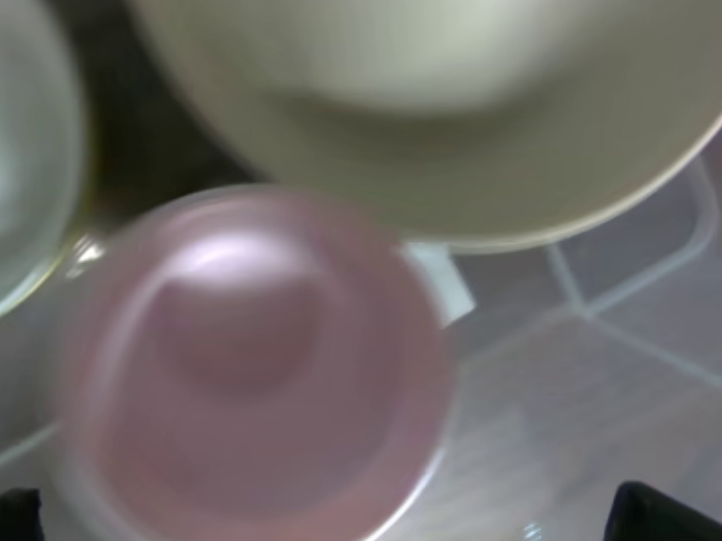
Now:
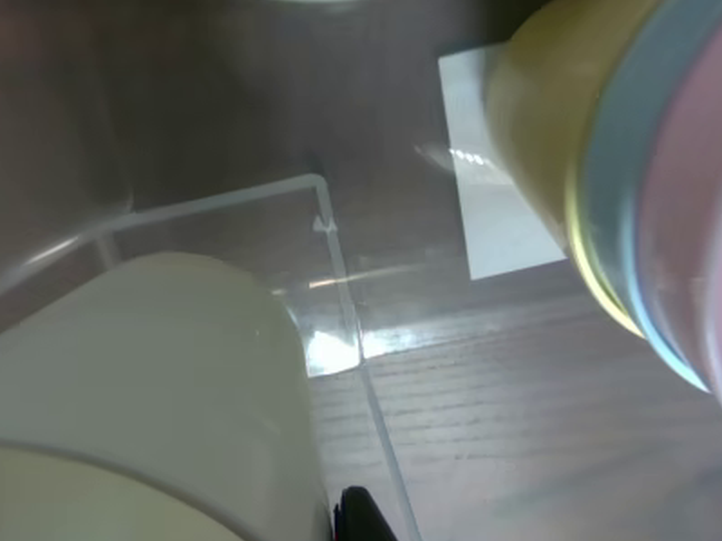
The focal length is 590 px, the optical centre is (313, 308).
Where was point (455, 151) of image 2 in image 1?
hidden
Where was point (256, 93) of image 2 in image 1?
out of view
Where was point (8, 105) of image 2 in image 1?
out of view
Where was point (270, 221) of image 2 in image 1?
[37, 469]
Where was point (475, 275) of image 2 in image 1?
hidden
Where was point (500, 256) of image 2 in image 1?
hidden
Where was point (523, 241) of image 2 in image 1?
hidden
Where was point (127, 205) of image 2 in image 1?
out of view
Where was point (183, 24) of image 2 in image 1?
out of view
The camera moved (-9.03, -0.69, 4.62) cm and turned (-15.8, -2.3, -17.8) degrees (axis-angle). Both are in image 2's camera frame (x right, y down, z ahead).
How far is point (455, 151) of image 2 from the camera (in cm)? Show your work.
Same point in image 1: hidden, so can't triangulate
Depth ≈ 18.3 cm
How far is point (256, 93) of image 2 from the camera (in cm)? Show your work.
Same point in image 1: out of view, so can't triangulate
Depth ≈ 17.7 cm
